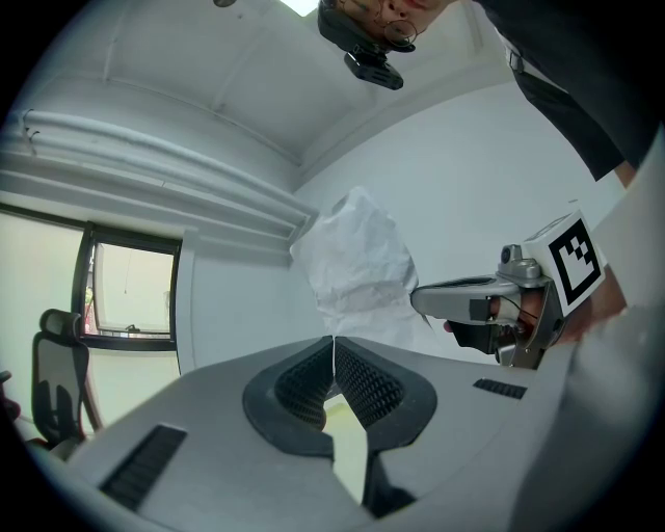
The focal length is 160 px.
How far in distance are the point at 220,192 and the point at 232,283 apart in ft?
2.383

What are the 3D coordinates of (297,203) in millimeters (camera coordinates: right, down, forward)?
(-312, -540, 1289)

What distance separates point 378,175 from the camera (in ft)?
3.620

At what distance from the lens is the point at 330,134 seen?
1.732 metres

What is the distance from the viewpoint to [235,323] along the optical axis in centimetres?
112.0

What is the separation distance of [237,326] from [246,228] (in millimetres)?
904

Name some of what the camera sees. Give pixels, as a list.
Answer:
- crumpled paper [355, 264]

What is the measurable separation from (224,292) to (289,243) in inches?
33.98

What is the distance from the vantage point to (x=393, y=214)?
1.004 meters

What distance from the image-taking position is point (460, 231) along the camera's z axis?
732 millimetres

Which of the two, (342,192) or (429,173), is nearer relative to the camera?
(429,173)

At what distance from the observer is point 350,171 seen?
4.221 ft

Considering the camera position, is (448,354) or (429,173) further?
(429,173)

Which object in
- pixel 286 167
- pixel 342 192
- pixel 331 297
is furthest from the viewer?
pixel 286 167

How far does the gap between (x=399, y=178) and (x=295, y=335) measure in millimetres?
1646

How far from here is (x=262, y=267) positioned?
1.442 m

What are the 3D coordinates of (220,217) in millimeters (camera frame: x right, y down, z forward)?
(-995, -420, 1179)

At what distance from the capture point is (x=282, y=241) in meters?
1.700
